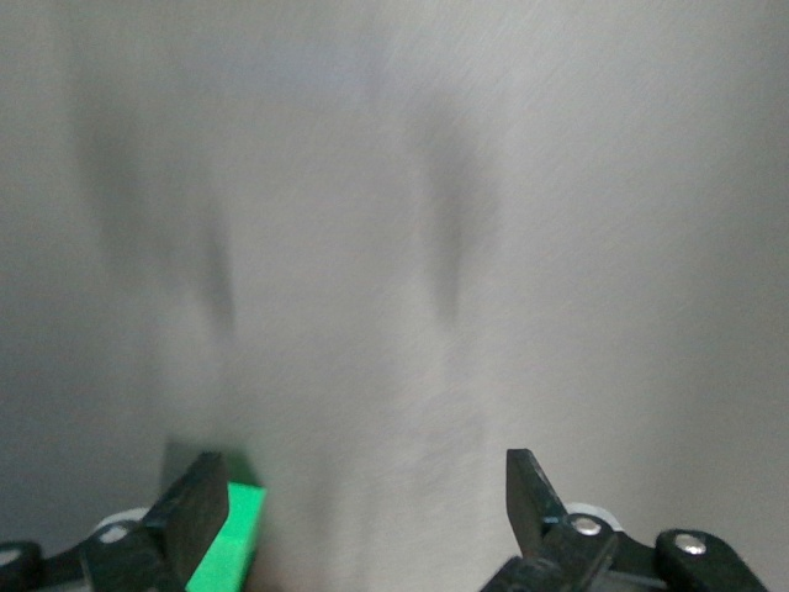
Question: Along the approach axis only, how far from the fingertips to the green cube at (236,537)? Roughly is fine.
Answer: Estimated 2 centimeters.

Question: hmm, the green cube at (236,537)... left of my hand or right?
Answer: I'm going with left.

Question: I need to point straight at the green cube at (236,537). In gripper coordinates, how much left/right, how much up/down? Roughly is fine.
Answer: You'd move 5 centimeters left and 3 centimeters down.

